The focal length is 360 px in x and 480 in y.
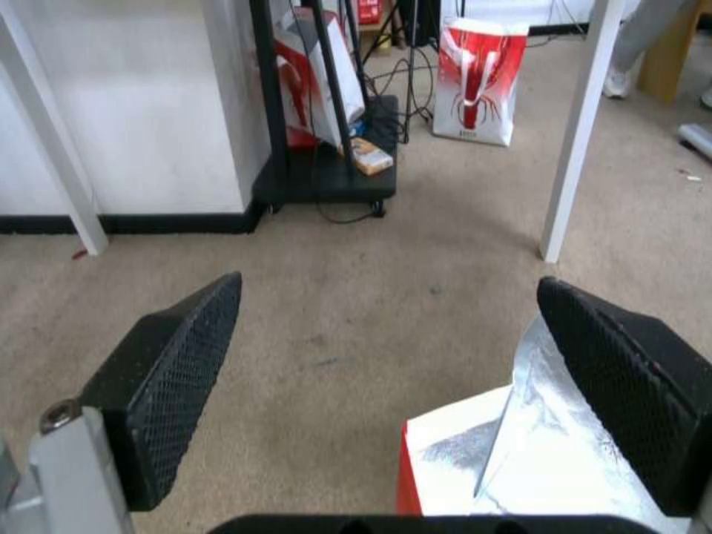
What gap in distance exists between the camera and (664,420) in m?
0.074

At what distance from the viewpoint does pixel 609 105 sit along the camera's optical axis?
1.560 metres

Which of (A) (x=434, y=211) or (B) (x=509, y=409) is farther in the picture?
(A) (x=434, y=211)

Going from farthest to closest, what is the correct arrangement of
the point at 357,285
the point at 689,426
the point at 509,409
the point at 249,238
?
the point at 249,238 > the point at 357,285 > the point at 509,409 > the point at 689,426

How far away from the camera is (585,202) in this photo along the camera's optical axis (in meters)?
1.040

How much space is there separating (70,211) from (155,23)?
453mm

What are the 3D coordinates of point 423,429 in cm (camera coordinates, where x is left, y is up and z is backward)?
(-4.5, -8.3, -24.7)

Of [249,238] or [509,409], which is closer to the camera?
[509,409]

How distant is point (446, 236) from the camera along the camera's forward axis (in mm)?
972

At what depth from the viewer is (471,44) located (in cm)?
124.6

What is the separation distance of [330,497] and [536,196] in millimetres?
910

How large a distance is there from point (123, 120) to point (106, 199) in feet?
0.703

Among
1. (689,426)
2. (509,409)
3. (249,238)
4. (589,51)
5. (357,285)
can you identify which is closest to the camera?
(689,426)

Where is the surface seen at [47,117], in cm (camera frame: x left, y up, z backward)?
(75.1, 27.5, -86.4)

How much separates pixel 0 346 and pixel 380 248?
88.4cm

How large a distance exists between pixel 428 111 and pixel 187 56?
101.5 centimetres

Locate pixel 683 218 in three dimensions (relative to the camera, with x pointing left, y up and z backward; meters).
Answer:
(-0.863, 0.100, -0.945)

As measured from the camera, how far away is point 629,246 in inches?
34.60

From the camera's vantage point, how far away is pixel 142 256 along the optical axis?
39.04 inches

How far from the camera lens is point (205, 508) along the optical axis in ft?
1.738

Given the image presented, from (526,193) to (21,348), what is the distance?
1332 mm

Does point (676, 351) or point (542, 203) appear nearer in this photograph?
point (676, 351)

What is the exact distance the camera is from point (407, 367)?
2.256ft
